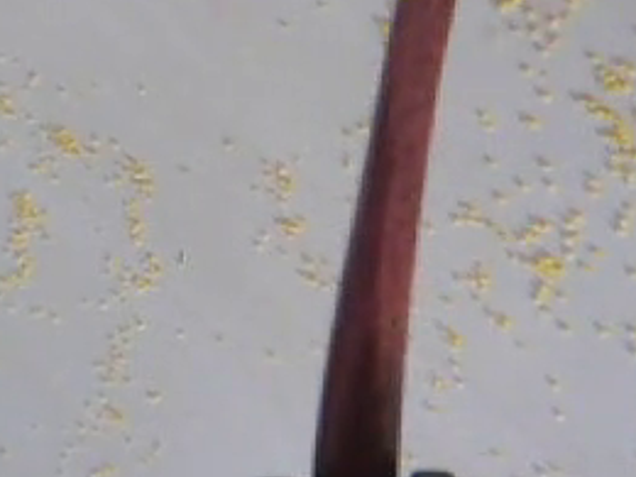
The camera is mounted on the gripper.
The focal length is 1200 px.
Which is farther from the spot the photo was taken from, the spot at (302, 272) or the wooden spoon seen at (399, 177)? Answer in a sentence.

For the spot at (302, 272) versus the wooden spoon seen at (399, 177), the deeper object is the spot at (302, 272).

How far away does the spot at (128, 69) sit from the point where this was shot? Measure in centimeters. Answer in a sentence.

From where the picture was taken, the spot at (128, 69) is about 29.0cm away.

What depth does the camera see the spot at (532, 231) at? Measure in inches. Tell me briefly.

The spot at (532, 231) appears at a camera distance of 8.8in.

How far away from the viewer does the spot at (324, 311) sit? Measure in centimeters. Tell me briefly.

The spot at (324, 311) is at a depth of 26.3cm.

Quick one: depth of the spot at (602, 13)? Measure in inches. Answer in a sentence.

The spot at (602, 13) has a depth from the camera of 8.1in.

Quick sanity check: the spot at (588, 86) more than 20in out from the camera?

no

